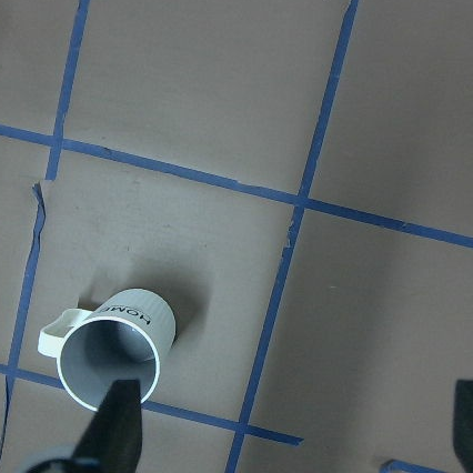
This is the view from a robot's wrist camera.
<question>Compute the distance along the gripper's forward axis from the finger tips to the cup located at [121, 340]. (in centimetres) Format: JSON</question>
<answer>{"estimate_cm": 34.7}</answer>
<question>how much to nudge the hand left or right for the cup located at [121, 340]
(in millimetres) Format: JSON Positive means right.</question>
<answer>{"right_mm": -148}</answer>
